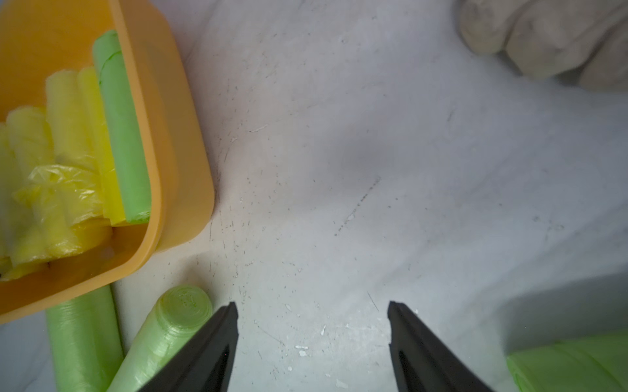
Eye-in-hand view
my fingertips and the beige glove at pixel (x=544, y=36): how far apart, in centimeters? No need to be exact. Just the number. 19
